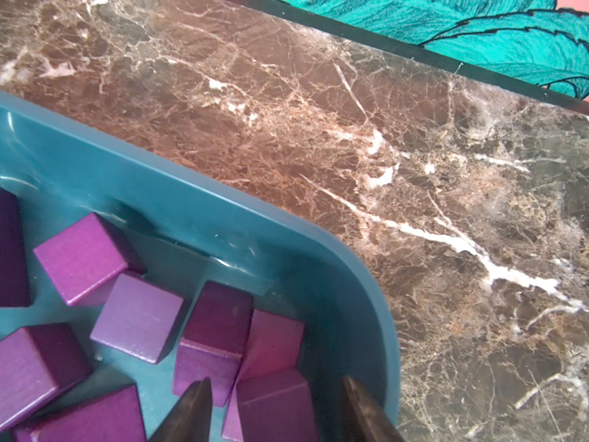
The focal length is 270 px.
<question>Project the fingertip-to-purple cube located at 34,364 vector onto the approach axis: how long is it?</question>
<answer>1.4 cm.</answer>
<question>Which is closer to the hand's fingertips, the purple brick located at 215,333 or the purple bar located at 83,440?
A: the purple brick
B: the purple bar</question>
<answer>A: the purple brick</answer>
<question>Should the end effector go left or right so it's aligned with the purple cube located at 34,364?
A: right
B: left</question>
<answer>B: left</answer>
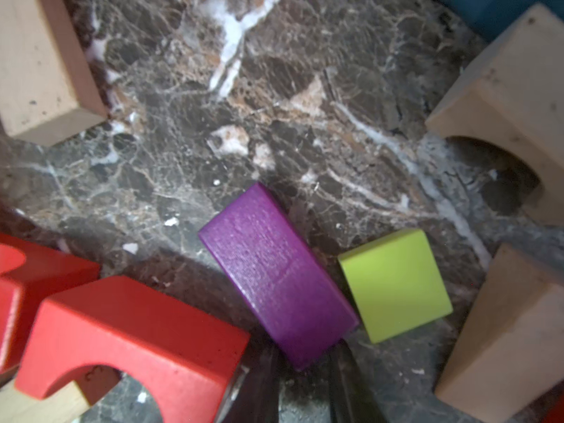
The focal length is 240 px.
<question>Which is closer to the hand's fingertips, the tan block located at 540,325 or the dark purple wooden brick located at 302,310?
A: the tan block
B: the dark purple wooden brick</question>
<answer>B: the dark purple wooden brick</answer>
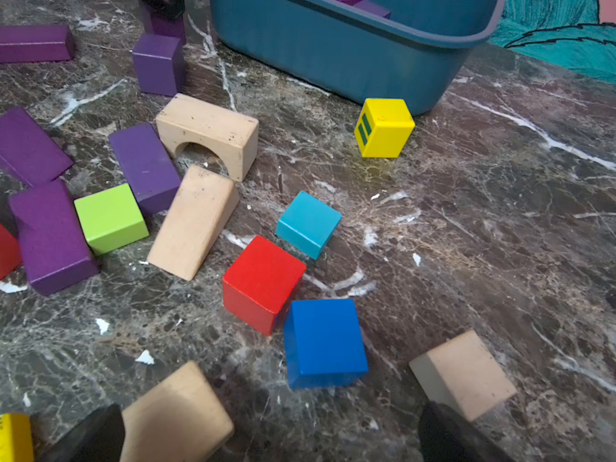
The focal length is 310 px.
<question>Which is closer to the hand's fingertips, the green cube located at 111,217 or the storage bin located at 353,53?
A: the green cube
B: the storage bin</question>
<answer>A: the green cube</answer>
